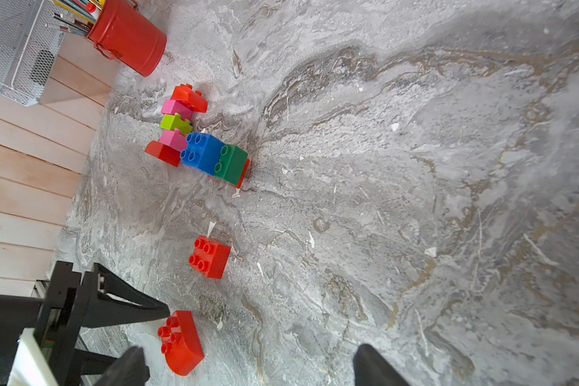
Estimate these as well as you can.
How far should the hand move laterally to line up with the dark green brick near column 230, row 166?
(A) 2.3 cm to the right
(B) 2.3 cm to the left
(B)
What's the planar correction from the current tool axis to the blue brick near column 200, row 156?
(A) 5.1 cm to the left and 1.0 cm up
(B) 5.1 cm to the right and 1.0 cm up
(A)
In gripper-forward terms, how far away is the blue brick near column 200, row 156 from the tips?
(A) 18.8 cm
(B) 27.1 cm
(C) 13.0 cm
(A)
Estimate depth: the dark green brick near column 230, row 166.
(A) 26.1 cm
(B) 47.9 cm
(A)
